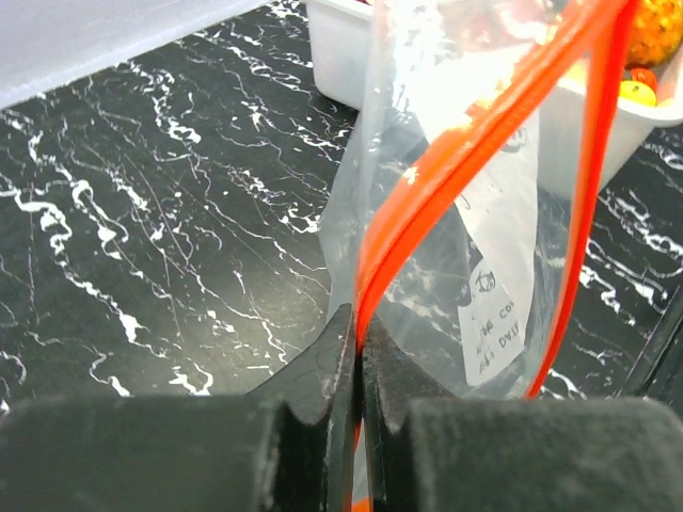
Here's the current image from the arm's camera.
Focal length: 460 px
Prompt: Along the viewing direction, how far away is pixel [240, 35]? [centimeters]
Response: 68.5

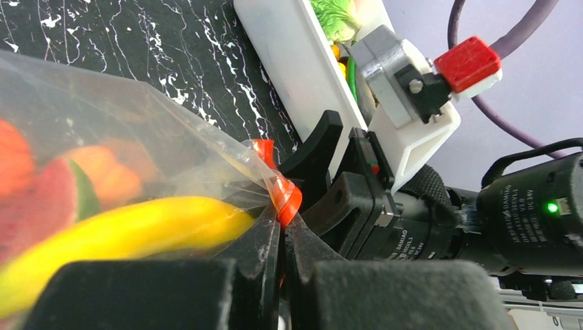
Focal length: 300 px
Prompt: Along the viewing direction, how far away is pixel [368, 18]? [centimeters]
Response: 63.8

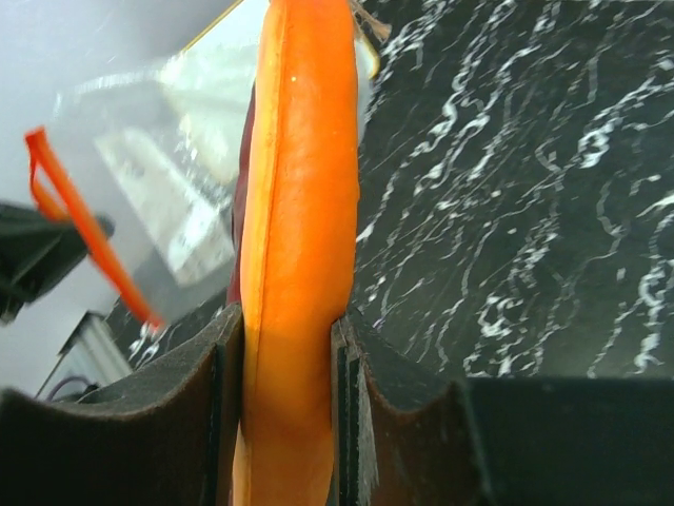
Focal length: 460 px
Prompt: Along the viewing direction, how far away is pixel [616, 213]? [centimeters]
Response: 42.3

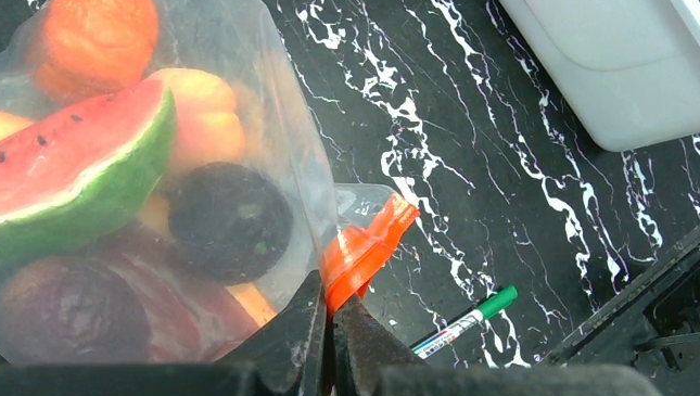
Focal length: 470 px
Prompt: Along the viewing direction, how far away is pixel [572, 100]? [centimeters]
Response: 46.6

